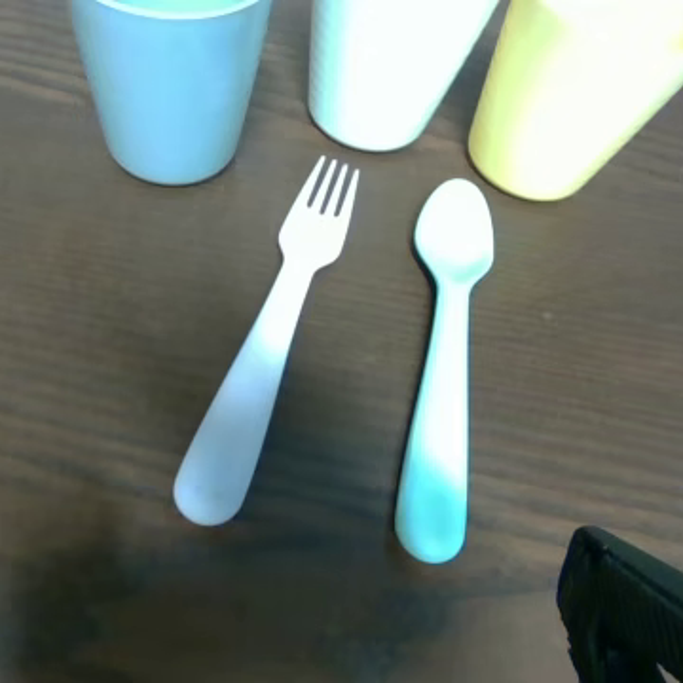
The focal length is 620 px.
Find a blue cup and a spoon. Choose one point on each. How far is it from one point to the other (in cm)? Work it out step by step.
Blue cup: at (171, 50), depth ≈ 19.7 cm
Spoon: at (454, 234), depth ≈ 25.3 cm
Gap across the image ≈ 11.9 cm
Depth gap = 25.3 - 19.7 = 5.6 cm
Total distance = sqrt(gap across the image^2 + depth gap^2) = sqrt(11.9^2 + 5.6^2) = 13.2 cm
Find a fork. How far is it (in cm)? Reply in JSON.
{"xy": [213, 477], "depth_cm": 19.4}
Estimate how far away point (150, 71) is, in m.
0.204
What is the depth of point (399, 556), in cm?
19.1
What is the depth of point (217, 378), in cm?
21.6
